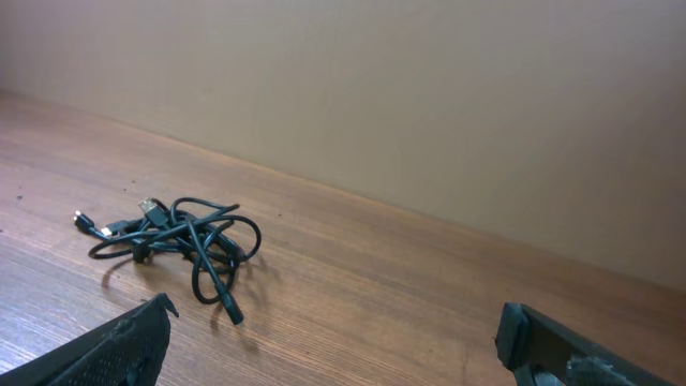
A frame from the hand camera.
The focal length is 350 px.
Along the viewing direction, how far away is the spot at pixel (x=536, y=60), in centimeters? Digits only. 50.0
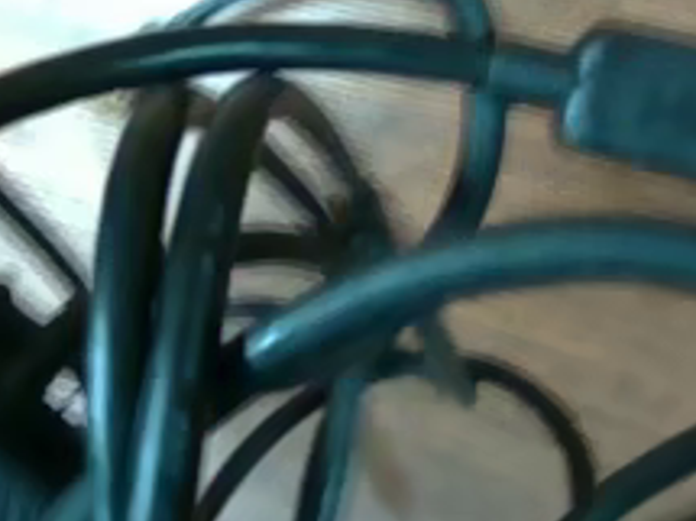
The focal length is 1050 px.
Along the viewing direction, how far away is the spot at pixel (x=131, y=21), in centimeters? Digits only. 31.4
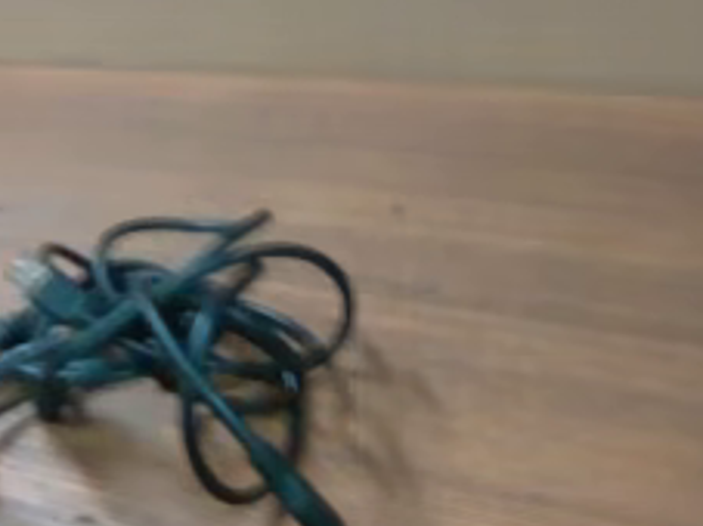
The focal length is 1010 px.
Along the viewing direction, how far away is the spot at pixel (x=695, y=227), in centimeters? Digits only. 46.8
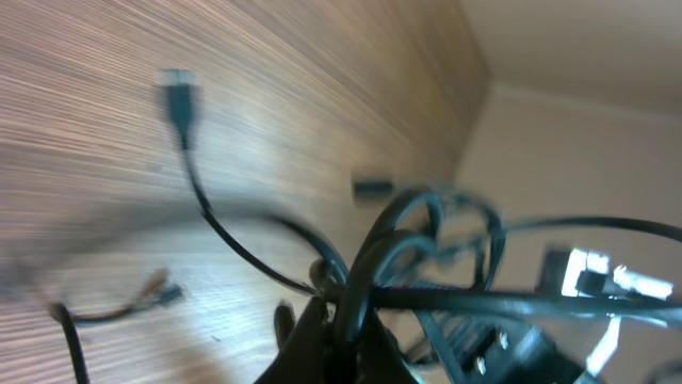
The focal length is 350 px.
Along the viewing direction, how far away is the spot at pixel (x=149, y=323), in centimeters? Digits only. 34.3
